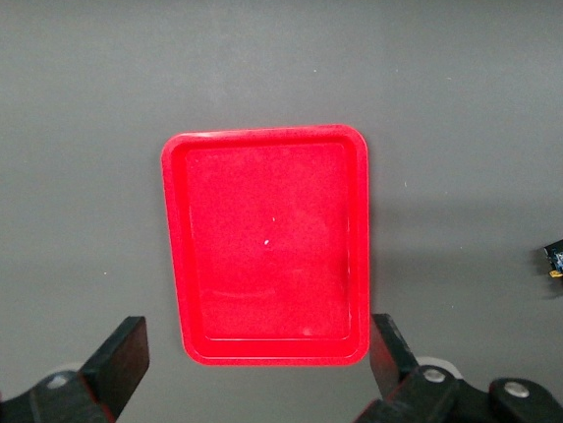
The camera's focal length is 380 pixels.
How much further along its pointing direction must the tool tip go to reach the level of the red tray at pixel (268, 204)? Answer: approximately 14.2 inches
